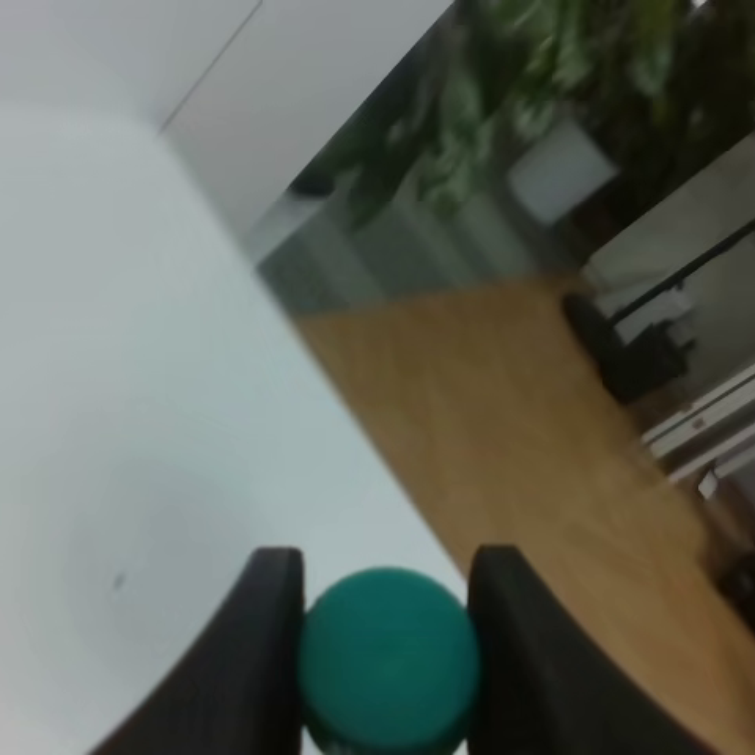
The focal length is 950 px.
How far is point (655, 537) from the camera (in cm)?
327.8
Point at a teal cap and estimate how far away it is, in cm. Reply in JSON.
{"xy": [387, 653], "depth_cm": 10.5}
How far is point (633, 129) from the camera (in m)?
4.714
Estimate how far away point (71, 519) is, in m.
0.522
